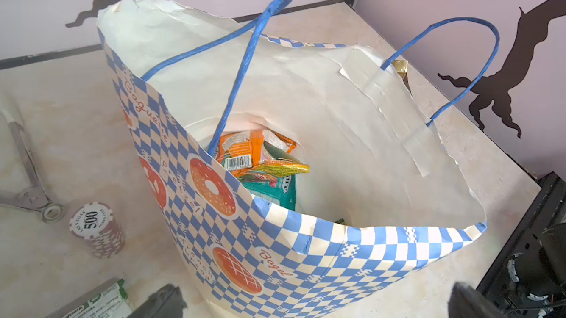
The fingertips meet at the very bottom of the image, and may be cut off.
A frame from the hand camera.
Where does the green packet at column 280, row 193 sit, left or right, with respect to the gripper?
left
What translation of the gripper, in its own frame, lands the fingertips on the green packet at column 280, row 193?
4.1 cm to the left, then 15.8 cm down, then 27.0 cm forward.
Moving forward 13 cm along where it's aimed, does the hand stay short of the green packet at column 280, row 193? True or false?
True.
